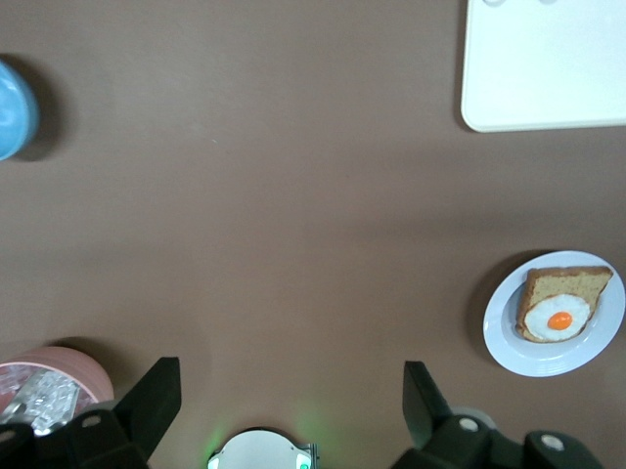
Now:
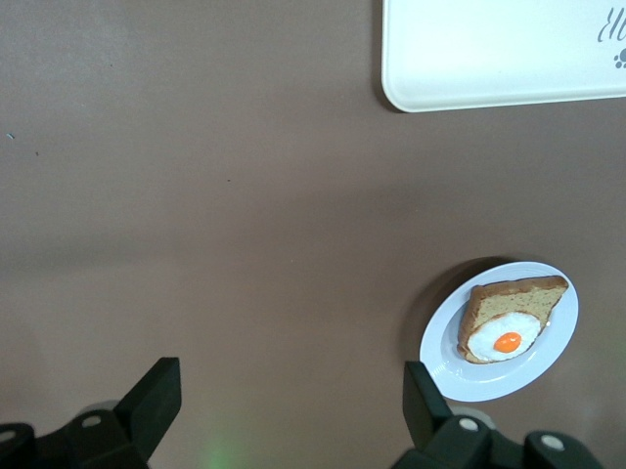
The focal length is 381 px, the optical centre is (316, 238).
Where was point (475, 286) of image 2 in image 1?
[531, 269]
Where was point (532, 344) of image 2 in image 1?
[584, 326]
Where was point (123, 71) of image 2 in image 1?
[287, 103]
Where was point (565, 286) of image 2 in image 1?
[610, 274]
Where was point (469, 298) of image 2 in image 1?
[526, 279]
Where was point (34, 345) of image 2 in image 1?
[198, 291]
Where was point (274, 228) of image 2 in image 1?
[374, 214]
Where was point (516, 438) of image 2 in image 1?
[574, 427]
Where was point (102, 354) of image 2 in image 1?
[241, 303]
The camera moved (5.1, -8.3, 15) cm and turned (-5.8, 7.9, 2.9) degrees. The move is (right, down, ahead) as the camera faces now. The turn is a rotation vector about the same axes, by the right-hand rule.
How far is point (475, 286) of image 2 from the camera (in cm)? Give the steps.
Same point in image 1: (531, 269)
Lens distortion: small
Without the rotation = (531, 269) rotated by (5.8, -7.9, -2.9) degrees = (466, 221)
Shift in y = 221 - 286 = -65 px
Pixels from centre = 221 - 238 = -17 px
Depth = (focal length * move down - pixels from centre * move ahead) / shift = (381 * (-8.3) - (-17) * 15) / (-65) = (-3162.3 - (-255)) / (-65) = -2907.3 / (-65) = 44.7 cm
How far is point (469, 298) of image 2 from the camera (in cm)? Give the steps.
Same point in image 1: (526, 279)
Lens distortion: small
Without the rotation = (526, 279) rotated by (5.8, -7.9, -2.9) degrees = (462, 230)
Shift in y = 230 - 298 = -68 px
Pixels from centre = 230 - 238 = -8 px
Depth = (focal length * move down - pixels from centre * move ahead) / shift = (381 * (-8.3) - (-8) * 15) / (-68) = (-3162.3 - (-120)) / (-68) = -3042.3 / (-68) = 44.7 cm
